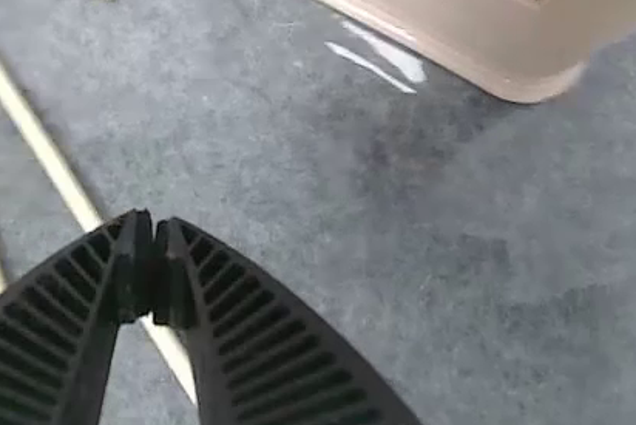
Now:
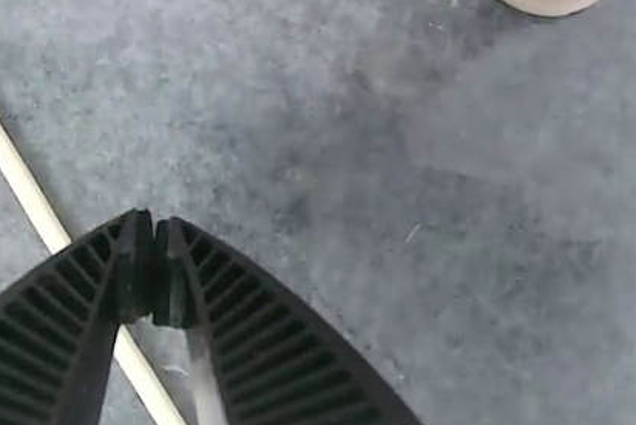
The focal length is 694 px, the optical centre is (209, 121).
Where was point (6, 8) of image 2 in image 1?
[94, 113]
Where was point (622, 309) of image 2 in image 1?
[607, 342]
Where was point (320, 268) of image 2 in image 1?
[351, 314]
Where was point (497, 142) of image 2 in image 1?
[492, 206]
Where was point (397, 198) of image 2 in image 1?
[412, 254]
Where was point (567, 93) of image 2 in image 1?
[546, 164]
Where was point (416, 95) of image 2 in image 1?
[422, 169]
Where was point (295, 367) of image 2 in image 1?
on the gripper
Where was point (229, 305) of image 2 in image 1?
on the gripper
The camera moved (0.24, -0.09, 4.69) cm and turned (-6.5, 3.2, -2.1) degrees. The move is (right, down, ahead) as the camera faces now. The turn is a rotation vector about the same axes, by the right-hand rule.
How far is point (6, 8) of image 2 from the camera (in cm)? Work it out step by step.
Match in image 1: (94, 113)
Lens distortion: small
Corrected for the turn = (94, 113) rotated by (6.5, -3.2, 2.1) degrees = (54, 28)
Disparity in x = 54 - 6 = 48 px
Pixels from centre = 54 - 209 = -155 px
Depth = (focal length × move right - pixels from centre × move ahead) / disparity = (694 × 0.24 - (-155) × 4.69) / 48 = (166.56 - (-726.95)) / 48 = 893.51 / 48 = 18.6 cm
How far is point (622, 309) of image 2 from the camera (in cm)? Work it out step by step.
Match in image 1: (607, 342)
Lens distortion: small
Corrected for the turn = (607, 342) rotated by (6.5, -3.2, 2.1) degrees = (540, 266)
Disparity in x = 540 - 622 = -82 px
Pixels from centre = 540 - 209 = 331 px
Depth = (focal length × move right - pixels from centre × move ahead) / disparity = (694 × 0.24 - 331 × 4.69) / (-82) = (166.56 - 1552.39) / (-82) = -1385.83 / (-82) = 16.9 cm
